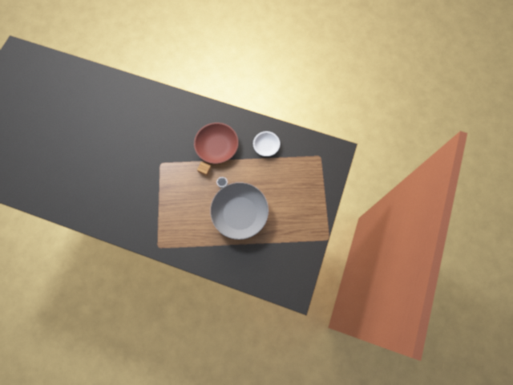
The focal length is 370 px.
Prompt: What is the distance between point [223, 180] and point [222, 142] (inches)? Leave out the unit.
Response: 5.3

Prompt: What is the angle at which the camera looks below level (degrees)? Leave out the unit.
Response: 73

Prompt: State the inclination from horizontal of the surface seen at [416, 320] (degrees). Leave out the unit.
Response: 89

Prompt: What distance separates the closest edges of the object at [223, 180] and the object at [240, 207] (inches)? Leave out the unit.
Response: 0.4

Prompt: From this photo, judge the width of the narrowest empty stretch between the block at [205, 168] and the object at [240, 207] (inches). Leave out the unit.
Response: 3.1

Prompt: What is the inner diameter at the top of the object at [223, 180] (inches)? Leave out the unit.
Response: 1.2

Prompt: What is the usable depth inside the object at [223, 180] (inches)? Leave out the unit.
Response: 1.1

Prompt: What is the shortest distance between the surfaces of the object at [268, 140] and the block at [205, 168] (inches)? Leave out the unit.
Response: 6.1

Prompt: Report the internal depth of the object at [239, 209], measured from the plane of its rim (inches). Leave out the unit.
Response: 1.7

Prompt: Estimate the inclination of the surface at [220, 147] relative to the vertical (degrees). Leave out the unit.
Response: 90

